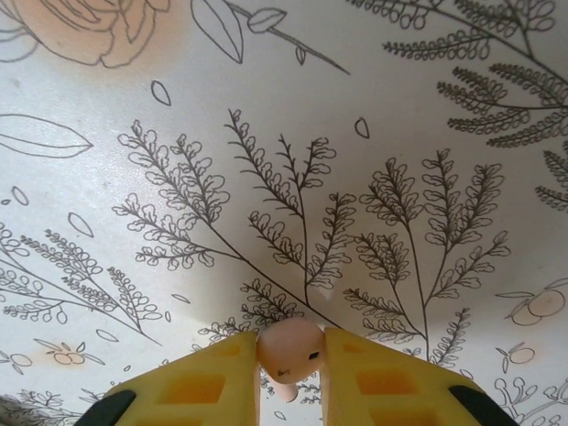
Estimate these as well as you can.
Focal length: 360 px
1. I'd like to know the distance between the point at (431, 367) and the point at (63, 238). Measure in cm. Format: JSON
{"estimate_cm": 8.4}
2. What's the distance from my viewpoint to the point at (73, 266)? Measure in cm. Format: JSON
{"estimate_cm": 8.6}
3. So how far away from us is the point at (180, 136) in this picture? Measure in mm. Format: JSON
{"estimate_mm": 69}
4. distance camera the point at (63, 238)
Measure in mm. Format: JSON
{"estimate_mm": 82}
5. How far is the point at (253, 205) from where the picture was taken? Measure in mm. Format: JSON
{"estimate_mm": 77}
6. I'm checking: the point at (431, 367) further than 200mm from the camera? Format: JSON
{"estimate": false}
